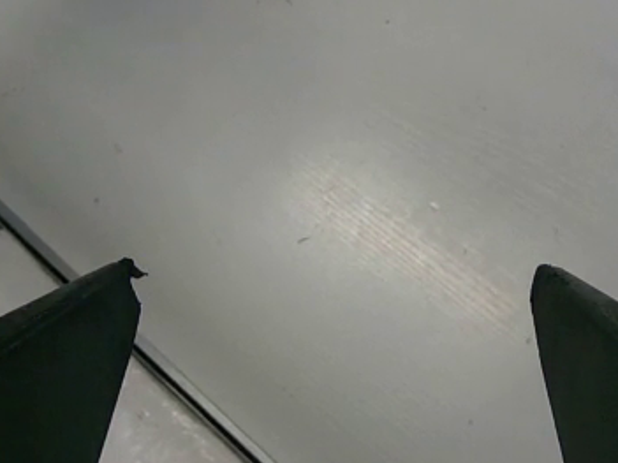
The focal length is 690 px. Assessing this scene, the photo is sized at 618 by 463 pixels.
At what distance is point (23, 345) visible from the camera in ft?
0.344

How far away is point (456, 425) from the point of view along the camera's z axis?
0.364 metres

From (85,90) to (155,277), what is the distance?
0.549 feet

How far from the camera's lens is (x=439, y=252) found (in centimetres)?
39.3

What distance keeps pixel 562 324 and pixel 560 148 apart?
0.284 m

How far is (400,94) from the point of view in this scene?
43.1cm

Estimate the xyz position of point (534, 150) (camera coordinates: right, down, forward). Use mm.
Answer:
(130, -47, 389)

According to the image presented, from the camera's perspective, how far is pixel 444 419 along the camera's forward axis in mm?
366

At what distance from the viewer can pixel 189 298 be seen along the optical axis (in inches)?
17.48

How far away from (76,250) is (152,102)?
0.116 m

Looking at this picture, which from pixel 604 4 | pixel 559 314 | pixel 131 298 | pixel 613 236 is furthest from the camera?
pixel 604 4

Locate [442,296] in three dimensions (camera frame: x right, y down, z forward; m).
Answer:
(0.075, 0.036, 0.385)

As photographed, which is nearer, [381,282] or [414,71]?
[381,282]

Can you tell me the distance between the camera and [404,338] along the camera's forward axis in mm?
387

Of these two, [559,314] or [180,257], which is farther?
[180,257]

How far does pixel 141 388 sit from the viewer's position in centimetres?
43.2

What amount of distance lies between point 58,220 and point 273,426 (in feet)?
0.721

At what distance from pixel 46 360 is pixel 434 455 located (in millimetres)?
290

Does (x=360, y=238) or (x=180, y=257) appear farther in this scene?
(x=180, y=257)

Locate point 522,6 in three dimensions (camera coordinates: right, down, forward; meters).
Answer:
(0.134, -0.141, 0.418)

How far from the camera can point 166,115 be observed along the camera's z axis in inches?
19.38

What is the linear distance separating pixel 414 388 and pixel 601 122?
7.20 inches

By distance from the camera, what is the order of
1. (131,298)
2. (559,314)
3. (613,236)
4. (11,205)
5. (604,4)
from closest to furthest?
1. (559,314)
2. (131,298)
3. (613,236)
4. (604,4)
5. (11,205)
